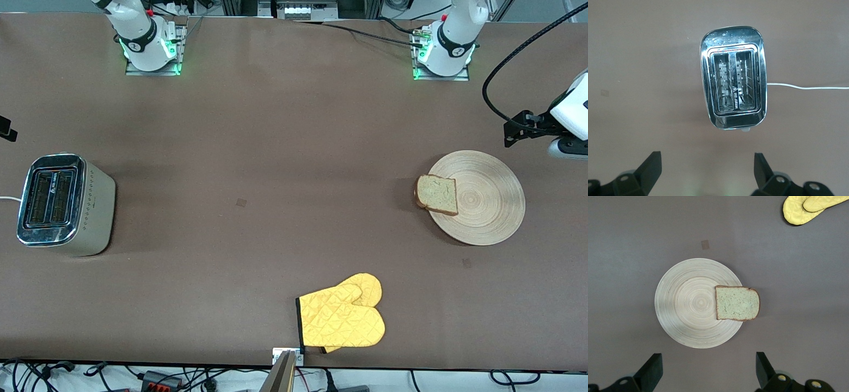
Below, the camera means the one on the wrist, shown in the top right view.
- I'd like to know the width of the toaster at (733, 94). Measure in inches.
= 6.1
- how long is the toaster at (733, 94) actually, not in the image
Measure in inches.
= 9.8
